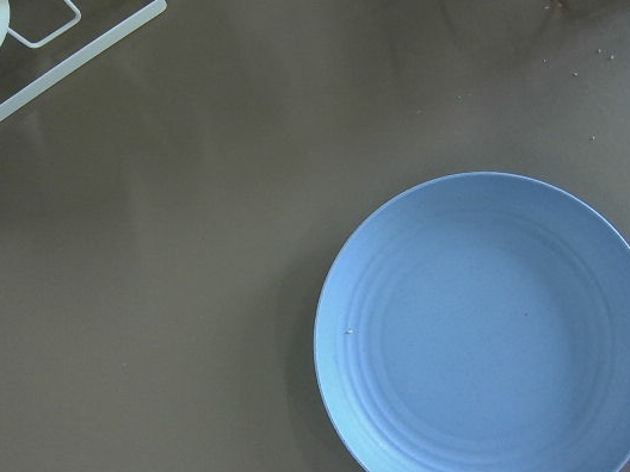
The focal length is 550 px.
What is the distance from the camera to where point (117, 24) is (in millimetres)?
423

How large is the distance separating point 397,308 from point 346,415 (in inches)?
3.16

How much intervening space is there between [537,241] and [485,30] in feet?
0.527

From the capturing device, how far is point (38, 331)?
394 mm

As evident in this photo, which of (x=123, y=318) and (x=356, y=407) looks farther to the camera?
(x=123, y=318)

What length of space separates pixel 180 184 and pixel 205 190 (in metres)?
0.019

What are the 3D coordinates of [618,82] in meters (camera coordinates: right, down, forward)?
(0.220, -0.111, 0.400)

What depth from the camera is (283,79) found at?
412mm

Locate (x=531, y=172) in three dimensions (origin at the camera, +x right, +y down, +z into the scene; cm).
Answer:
(15.5, -4.6, 39.4)

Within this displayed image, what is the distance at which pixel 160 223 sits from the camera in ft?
1.317

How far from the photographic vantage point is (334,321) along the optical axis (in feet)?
1.222

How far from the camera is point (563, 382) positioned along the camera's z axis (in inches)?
14.53

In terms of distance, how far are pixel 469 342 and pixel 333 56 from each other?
22.8 centimetres

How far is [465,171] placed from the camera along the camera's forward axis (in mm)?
397

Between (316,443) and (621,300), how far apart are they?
226 mm

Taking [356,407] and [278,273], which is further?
[278,273]

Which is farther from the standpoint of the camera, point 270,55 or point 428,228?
point 270,55

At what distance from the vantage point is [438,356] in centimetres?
37.6

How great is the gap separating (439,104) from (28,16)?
12.38 inches

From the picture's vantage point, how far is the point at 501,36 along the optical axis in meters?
0.409

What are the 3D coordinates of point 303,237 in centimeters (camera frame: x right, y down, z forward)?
(-0.8, 0.1, 39.5)
